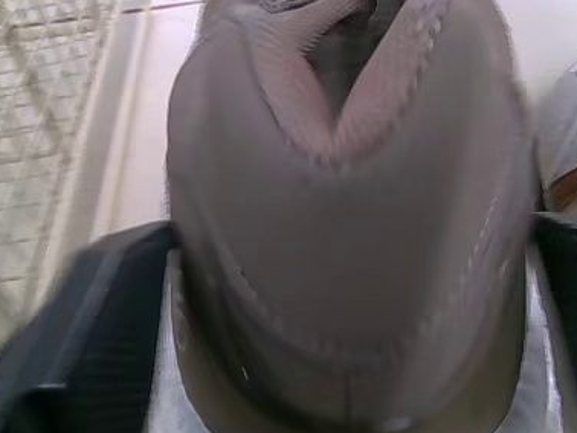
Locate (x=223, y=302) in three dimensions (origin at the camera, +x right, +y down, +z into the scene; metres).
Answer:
(-0.008, 0.011, 0.077)

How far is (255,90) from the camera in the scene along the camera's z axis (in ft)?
0.267

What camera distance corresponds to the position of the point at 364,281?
0.225 ft

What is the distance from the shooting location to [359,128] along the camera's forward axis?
7.3cm

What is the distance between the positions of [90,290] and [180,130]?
29mm

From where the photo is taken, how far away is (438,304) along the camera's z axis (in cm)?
6.8

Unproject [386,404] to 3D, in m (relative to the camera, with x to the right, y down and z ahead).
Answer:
(0.012, 0.023, 0.072)

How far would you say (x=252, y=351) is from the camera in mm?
75

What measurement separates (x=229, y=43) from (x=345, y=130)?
29mm

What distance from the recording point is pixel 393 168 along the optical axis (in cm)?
7.0

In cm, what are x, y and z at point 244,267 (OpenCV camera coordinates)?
(-0.5, 0.6, 7.3)

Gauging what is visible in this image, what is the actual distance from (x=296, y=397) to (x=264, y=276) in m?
0.016

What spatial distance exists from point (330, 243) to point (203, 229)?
19mm

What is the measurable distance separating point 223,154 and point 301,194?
0.014 meters

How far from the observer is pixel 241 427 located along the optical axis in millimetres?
88

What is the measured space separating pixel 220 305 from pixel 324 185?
0.85 inches

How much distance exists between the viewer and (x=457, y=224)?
0.070 meters

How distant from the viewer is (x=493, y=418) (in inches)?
3.48
